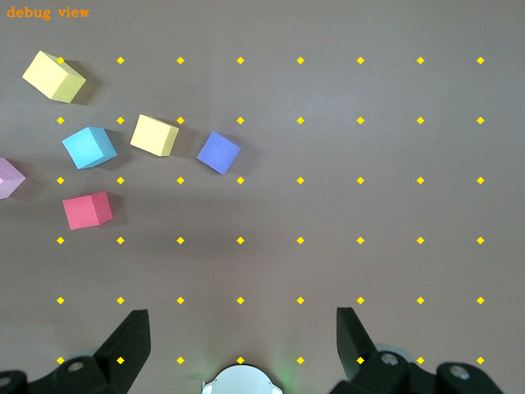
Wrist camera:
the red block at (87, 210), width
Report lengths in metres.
0.059 meters
